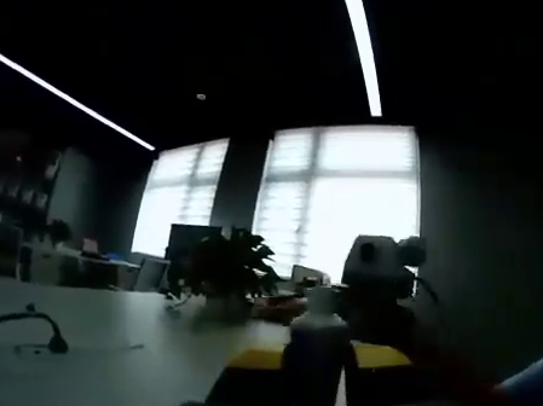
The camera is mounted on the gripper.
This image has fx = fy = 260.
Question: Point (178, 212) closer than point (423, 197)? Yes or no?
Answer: no

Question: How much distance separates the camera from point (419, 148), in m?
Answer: 2.30 metres

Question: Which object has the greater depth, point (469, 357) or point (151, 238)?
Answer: point (151, 238)

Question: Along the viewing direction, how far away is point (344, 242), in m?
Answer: 2.42 metres

